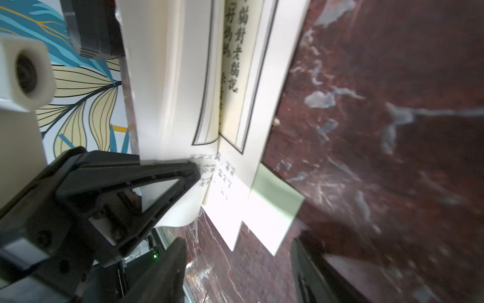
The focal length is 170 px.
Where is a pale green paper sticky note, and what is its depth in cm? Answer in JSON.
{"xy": [274, 202], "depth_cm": 10.3}
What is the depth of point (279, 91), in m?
0.087
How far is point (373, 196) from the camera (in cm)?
6.5
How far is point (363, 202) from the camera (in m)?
0.068
